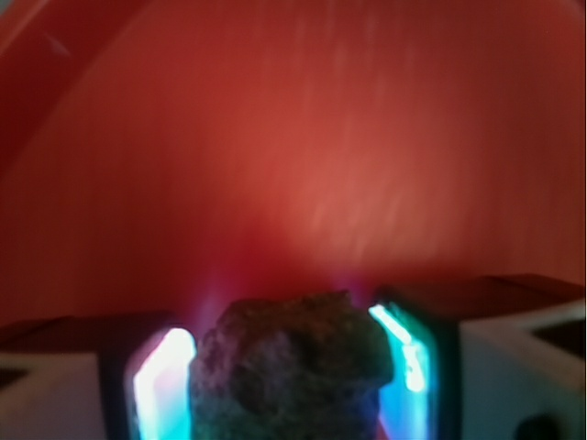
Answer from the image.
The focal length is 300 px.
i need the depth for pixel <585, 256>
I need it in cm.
8.7 cm.
